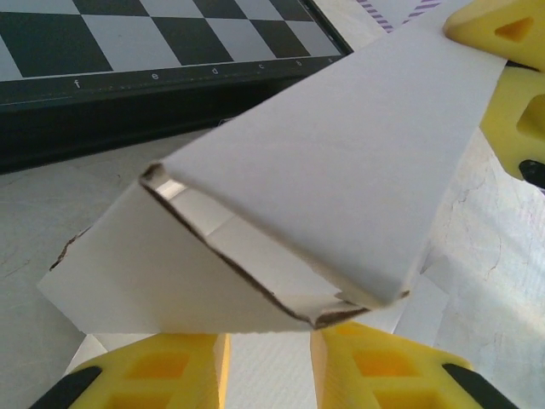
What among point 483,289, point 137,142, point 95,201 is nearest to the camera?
point 95,201

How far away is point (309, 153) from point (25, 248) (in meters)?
0.155

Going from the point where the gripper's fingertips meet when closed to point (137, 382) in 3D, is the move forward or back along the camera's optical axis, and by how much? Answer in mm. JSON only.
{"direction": "back", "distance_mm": 34}

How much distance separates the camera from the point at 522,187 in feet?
1.453

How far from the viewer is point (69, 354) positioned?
13.9 cm

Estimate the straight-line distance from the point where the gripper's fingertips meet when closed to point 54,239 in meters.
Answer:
0.121

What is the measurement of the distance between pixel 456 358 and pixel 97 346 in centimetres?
14.1

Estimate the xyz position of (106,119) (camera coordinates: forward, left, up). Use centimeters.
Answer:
(17.0, 8.3, 4.4)

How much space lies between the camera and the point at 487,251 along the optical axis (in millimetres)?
326

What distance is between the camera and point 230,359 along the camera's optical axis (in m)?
0.167

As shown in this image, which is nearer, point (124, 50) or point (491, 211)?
point (124, 50)

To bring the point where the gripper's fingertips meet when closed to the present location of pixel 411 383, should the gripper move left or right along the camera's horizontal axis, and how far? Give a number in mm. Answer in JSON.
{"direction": "right", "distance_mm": 25}

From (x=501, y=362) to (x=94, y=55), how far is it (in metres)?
0.348

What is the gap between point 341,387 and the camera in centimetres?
6.1

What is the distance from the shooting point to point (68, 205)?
167mm

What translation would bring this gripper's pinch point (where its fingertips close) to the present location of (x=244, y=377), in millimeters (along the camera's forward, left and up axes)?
(74, 12, -51)

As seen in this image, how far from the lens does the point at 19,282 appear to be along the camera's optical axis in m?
0.143

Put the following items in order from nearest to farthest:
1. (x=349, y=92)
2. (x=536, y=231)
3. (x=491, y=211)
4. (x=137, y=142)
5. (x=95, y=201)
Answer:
(x=349, y=92)
(x=95, y=201)
(x=137, y=142)
(x=491, y=211)
(x=536, y=231)

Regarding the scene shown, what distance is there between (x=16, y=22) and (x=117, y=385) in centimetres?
17.8

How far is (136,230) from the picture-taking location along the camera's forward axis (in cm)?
5.7

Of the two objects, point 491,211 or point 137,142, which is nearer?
point 137,142

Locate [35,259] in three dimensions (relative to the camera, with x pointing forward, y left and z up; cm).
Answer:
(14.9, 10.5, -2.4)

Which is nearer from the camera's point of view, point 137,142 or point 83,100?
point 83,100

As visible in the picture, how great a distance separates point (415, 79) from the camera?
6.7 centimetres

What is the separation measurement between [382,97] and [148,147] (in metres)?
0.172

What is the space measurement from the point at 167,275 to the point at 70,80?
0.454 ft

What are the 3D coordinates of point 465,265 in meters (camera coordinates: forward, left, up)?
(0.298, -0.178, -0.054)
